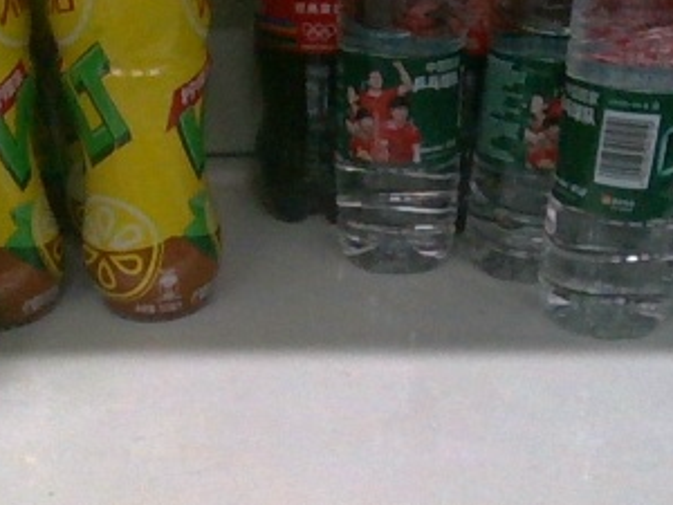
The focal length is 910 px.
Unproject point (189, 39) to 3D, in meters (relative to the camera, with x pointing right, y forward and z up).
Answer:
(-0.062, 0.389, 0.088)

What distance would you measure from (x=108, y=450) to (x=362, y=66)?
22.1 centimetres

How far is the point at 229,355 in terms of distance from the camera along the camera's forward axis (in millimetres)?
411

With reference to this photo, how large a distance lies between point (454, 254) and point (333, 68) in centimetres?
12.1

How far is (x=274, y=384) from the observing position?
0.389 m

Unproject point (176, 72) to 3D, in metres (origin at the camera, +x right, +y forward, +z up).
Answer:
(-0.068, 0.390, 0.074)

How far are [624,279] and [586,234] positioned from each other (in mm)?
28

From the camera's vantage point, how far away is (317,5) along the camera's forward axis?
1.604 ft

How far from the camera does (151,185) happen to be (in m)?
0.408

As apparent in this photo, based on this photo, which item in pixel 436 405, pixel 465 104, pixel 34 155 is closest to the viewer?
pixel 436 405

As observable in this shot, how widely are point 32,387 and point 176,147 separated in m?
0.122

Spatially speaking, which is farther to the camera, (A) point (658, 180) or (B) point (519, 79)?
(B) point (519, 79)

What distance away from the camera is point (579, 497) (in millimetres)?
324

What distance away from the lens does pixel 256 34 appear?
0.521 metres

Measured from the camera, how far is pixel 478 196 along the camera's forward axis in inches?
18.95

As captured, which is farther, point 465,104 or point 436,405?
point 465,104

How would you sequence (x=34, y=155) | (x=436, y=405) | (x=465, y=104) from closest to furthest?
(x=436, y=405) → (x=34, y=155) → (x=465, y=104)

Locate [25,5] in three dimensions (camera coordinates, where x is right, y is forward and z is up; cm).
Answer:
(-13.1, 39.3, 10.3)

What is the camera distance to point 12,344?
418 millimetres

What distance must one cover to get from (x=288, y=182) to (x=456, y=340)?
16.6 cm

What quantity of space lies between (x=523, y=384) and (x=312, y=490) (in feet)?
0.383

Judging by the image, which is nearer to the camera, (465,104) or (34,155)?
(34,155)

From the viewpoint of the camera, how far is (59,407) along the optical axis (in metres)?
0.371
